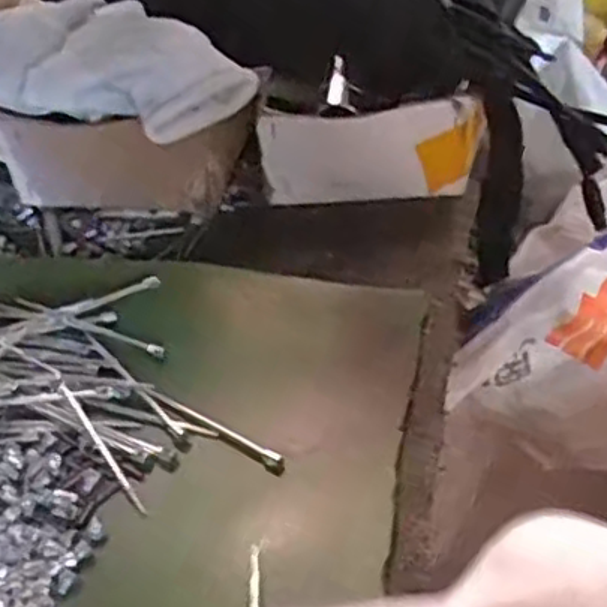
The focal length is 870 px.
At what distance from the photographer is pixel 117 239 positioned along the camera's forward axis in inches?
20.88

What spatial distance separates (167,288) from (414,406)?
6.07 inches

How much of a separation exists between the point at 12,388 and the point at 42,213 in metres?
0.15

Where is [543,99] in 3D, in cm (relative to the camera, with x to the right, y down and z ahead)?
(13.2, -11.2, 47.9)

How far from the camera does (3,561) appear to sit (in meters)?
0.36

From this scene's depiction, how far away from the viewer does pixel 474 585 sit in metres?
0.29

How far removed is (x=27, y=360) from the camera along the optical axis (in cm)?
44.6

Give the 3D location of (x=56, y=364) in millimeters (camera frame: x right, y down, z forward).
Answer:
(-124, 31, 443)

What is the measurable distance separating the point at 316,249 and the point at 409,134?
0.287ft

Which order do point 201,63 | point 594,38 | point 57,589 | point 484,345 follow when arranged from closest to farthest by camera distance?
point 57,589, point 201,63, point 484,345, point 594,38

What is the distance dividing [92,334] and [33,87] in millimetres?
146

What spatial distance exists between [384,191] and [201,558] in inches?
10.78

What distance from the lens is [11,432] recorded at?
0.41 metres

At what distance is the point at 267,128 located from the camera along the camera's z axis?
505 millimetres

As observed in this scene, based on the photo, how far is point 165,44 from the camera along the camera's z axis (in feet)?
1.62

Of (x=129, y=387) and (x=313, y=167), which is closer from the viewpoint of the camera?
(x=129, y=387)

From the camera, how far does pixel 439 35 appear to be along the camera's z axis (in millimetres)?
491

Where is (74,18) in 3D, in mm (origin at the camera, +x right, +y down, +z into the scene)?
(-135, -167, 529)

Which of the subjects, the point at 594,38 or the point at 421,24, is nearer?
the point at 421,24

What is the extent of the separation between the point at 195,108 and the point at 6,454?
20.9 centimetres

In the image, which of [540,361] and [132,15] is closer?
[132,15]

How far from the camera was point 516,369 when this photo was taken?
619 millimetres

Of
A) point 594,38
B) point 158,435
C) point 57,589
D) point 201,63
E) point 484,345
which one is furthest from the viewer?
point 594,38
